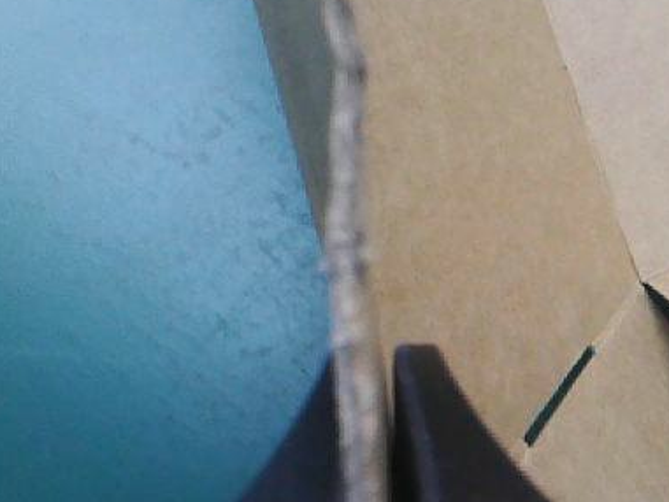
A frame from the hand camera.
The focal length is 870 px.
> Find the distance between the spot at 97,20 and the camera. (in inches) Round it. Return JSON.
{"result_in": 14}
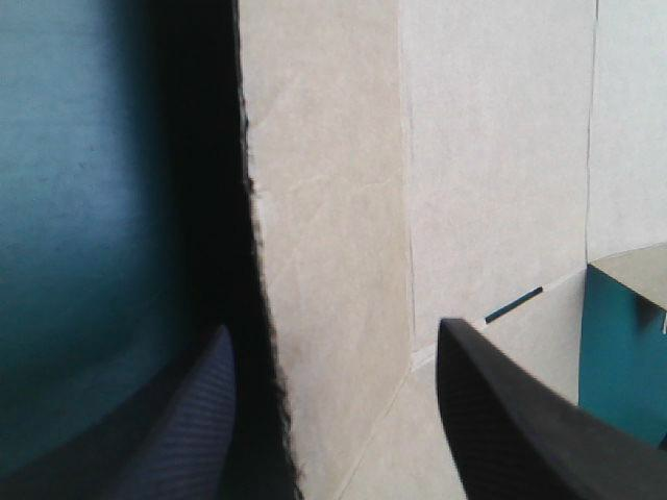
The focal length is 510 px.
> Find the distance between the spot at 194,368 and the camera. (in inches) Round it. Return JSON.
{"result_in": 4}
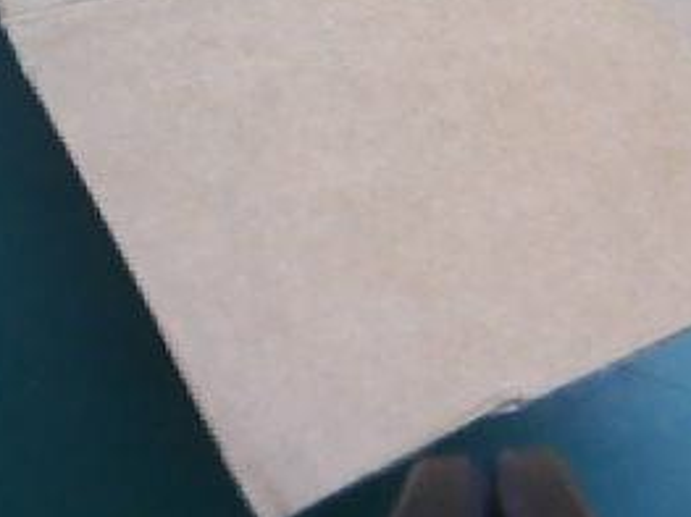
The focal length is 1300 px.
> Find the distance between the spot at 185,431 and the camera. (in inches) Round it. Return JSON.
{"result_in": 9}
